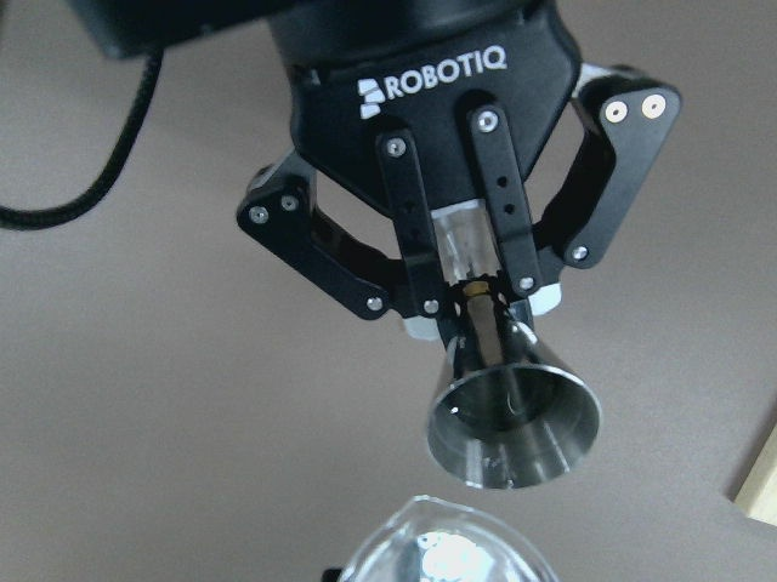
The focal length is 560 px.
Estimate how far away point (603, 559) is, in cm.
42.9
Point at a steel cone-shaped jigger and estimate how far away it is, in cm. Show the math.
Pixel: (514, 418)
Endpoints: (448, 358), (563, 473)
Size in the image = √((563 - 448)² + (473 - 358)²) = 163 px
Physical size ≈ 4.5 cm
Depth = focal length · physical size / size in the image = 560 · 4.5 / 163 = 15.5 cm
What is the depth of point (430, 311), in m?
0.182
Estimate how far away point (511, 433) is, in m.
0.168
